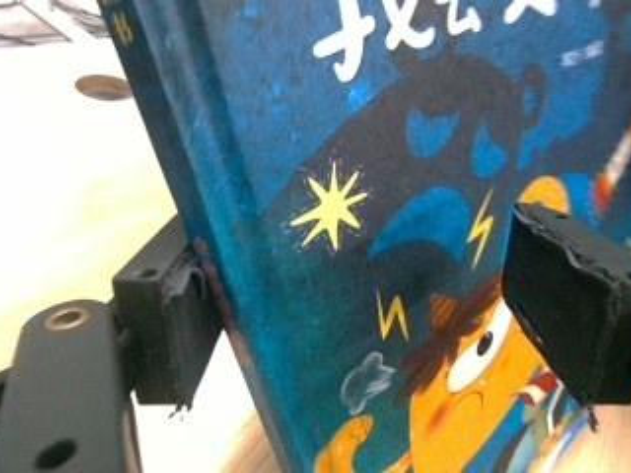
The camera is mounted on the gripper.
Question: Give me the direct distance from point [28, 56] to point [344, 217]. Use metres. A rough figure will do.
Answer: 0.45 m

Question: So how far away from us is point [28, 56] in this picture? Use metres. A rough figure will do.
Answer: 0.41 m

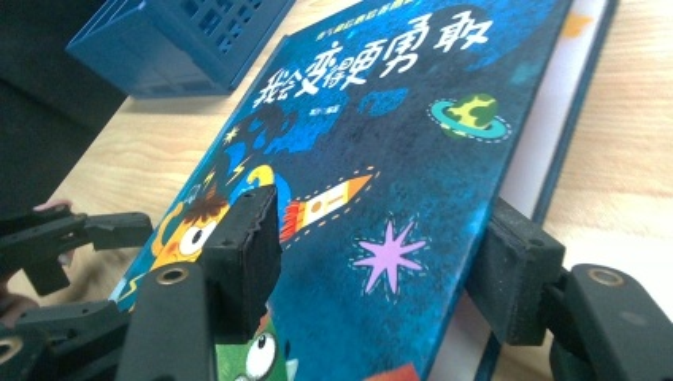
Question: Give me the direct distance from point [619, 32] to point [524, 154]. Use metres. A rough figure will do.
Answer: 0.07 m

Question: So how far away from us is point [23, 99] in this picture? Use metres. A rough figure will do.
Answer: 0.91 m

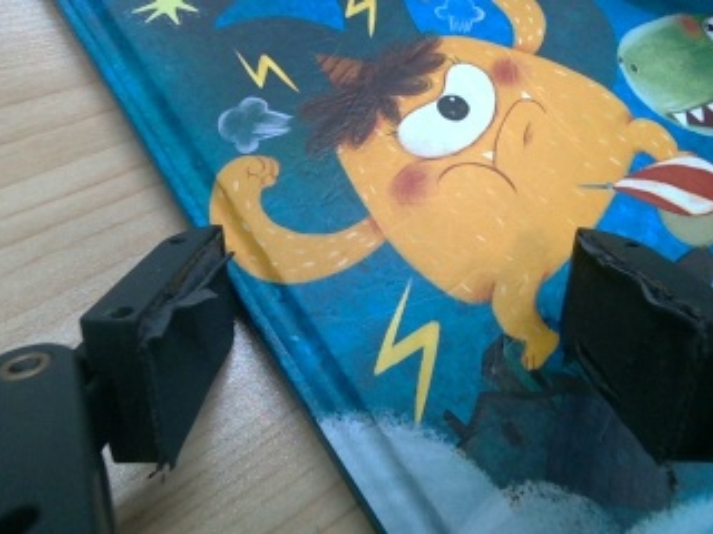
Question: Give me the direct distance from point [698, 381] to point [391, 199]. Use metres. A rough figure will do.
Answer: 0.07 m

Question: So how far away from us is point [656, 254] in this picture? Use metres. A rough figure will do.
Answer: 0.08 m

